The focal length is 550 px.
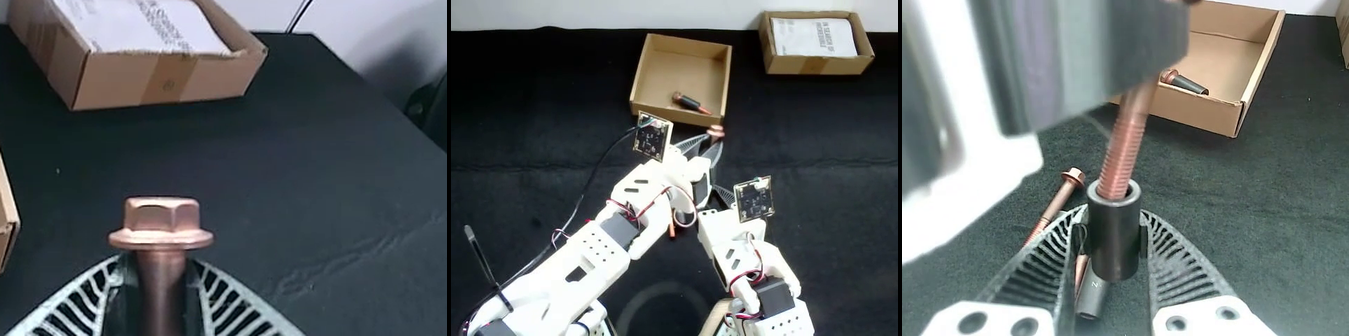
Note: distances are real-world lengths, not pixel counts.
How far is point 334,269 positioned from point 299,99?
242 mm

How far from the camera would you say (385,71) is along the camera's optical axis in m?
0.987

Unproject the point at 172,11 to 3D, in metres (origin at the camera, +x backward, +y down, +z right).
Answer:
(-0.552, -0.153, -0.050)

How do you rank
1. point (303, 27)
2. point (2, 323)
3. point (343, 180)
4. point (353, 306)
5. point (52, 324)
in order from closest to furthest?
1. point (52, 324)
2. point (2, 323)
3. point (353, 306)
4. point (343, 180)
5. point (303, 27)

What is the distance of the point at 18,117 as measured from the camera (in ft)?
1.216

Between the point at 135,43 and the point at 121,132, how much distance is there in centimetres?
10.0

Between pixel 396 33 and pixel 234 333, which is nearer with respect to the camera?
pixel 234 333

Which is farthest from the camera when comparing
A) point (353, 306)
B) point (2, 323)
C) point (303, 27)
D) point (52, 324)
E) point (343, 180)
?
point (303, 27)

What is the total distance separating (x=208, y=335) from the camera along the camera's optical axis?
0.100 meters

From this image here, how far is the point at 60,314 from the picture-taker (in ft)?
0.339

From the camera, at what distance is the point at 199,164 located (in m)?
0.422

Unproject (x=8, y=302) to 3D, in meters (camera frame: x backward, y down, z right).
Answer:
(-0.263, 0.065, -0.103)

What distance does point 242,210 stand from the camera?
1.314 ft

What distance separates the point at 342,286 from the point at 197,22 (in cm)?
30.7

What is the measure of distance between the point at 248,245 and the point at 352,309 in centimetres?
8.1

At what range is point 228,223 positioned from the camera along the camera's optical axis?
0.384 metres

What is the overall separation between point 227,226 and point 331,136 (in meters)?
0.217

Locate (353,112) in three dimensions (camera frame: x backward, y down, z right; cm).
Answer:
(-62.2, -6.0, 14.4)

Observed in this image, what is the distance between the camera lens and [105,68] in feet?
1.313

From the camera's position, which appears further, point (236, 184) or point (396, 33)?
point (396, 33)

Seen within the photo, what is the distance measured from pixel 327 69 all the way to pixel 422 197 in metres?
0.224

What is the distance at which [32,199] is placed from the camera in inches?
12.59
